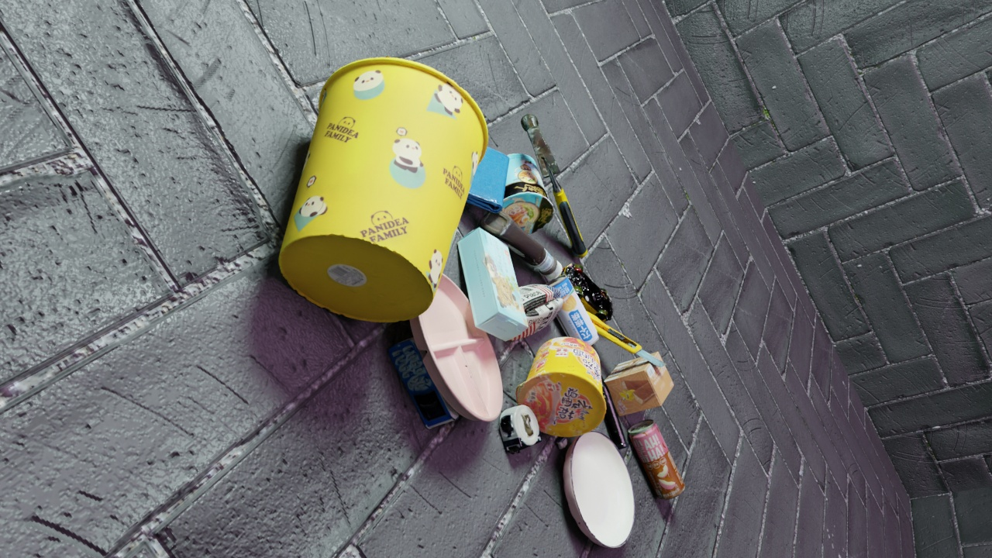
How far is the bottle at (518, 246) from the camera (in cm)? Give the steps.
Endpoints: (485, 214), (560, 275)
True size ≈ 17.0 cm
Size in the image = sqrt((560 - 485)^2 + (275 - 214)^2) = 97 px
Focal length ≈ 710 px
Distance from the camera = focal length * true size / size in the image = 710 * 17.0 / 97 = 124.4 cm
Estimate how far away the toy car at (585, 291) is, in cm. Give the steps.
Endpoints: (569, 264), (610, 320)
True size ≈ 13.6 cm
Size in the image = sqrt((610 - 569)^2 + (320 - 264)^2) = 69 px
Distance from the camera = focal length * true size / size in the image = 710 * 13.6 / 69 = 139.9 cm
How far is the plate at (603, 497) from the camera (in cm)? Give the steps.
Endpoints: (588, 432), (611, 548)
True size ≈ 19.9 cm
Size in the image = sqrt((611 - 588)^2 + (548 - 432)^2) = 118 px
Distance from the camera = focal length * true size / size in the image = 710 * 19.9 / 118 = 119.7 cm
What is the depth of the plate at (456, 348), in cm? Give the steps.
Endpoints: (430, 305), (495, 419)
True size ≈ 18.4 cm
Size in the image = sqrt((495 - 430)^2 + (419 - 305)^2) = 131 px
Distance from the camera = focal length * true size / size in the image = 710 * 18.4 / 131 = 99.7 cm
